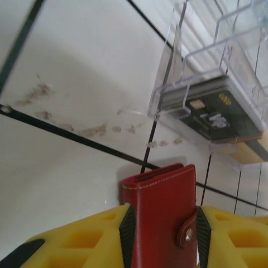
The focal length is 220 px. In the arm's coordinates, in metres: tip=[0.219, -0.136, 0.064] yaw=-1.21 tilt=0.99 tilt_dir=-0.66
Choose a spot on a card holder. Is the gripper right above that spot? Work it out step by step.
Card holder: at (161, 212)
Spot straight below the gripper: (88, 193)
Offset right in the image ≈ 0.046 m
Offset up in the image ≈ -0.020 m
Image right, in the arm's axes = (cos(yaw), sin(yaw)) = (cos(-1.21), sin(-1.21)) = (0.353, -0.936)
Image up, in the arm's axes = (-sin(yaw), cos(yaw)) = (0.936, 0.353)
Move = offset right * image right + offset up * image up = 0.046 * (0.353, -0.936) + (-0.020) * (0.936, 0.353) = (-0.002, -0.050) m
Goal = tip + move = (0.219, -0.136) + (-0.002, -0.050) = (0.217, -0.186) m
Distance to move = sqrt((-0.002)^2 + (-0.050)^2) = 0.050 m
Lined up (within 0.02 m)? 0.050 >= 0.02, so no
